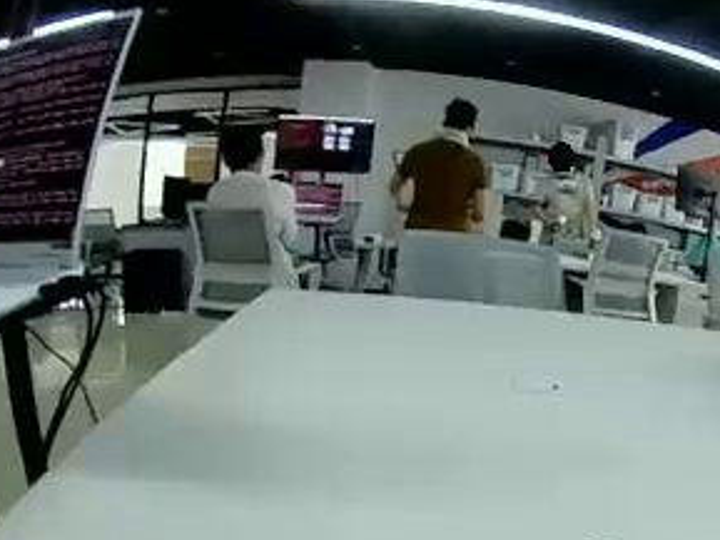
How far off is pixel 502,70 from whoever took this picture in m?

5.64

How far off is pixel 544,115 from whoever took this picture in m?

5.76

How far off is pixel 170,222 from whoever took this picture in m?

4.69

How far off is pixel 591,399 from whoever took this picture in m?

0.60

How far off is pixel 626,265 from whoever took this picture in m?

2.94

